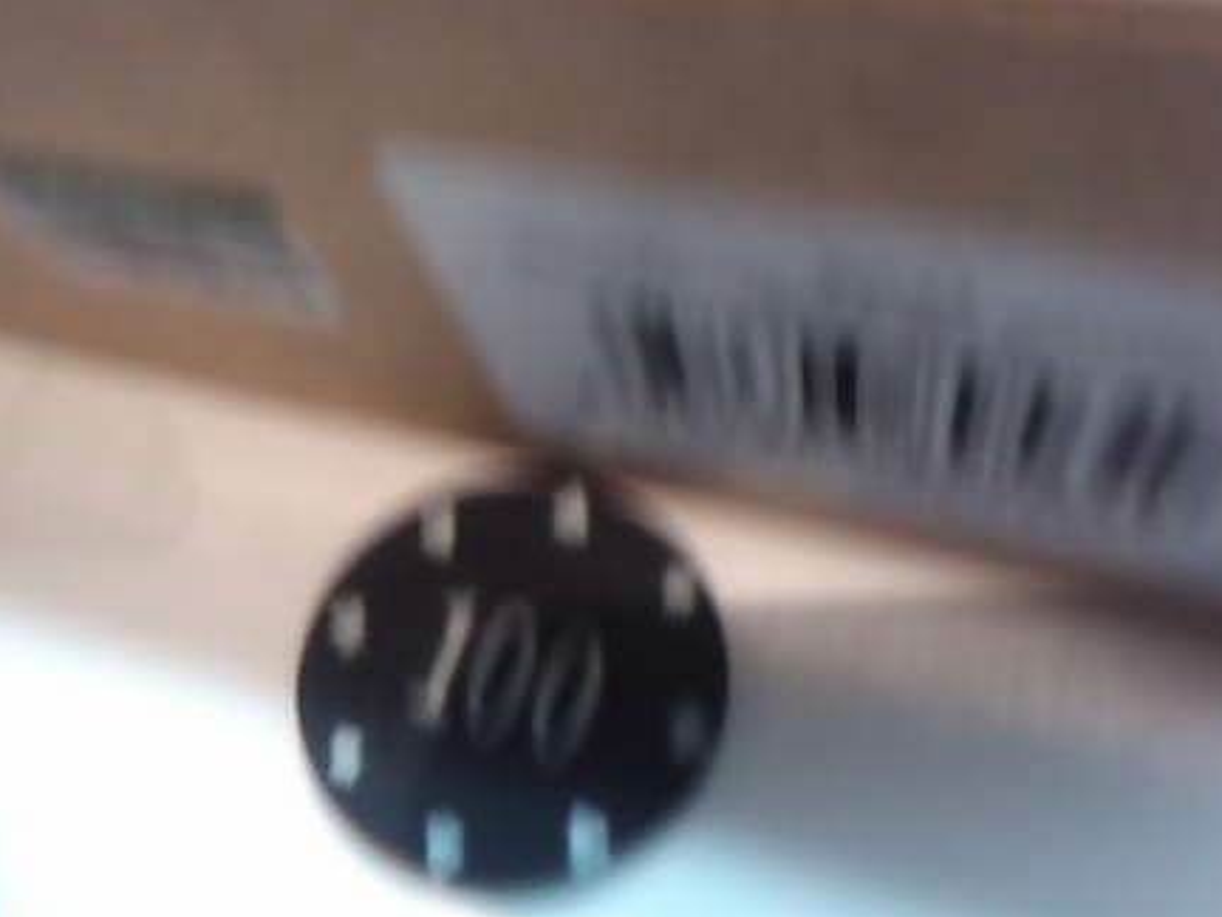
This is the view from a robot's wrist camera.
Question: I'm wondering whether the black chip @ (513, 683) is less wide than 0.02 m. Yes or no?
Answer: no

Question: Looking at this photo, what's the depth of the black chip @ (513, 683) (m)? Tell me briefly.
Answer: The black chip @ (513, 683) sits 0.113 m from the camera.

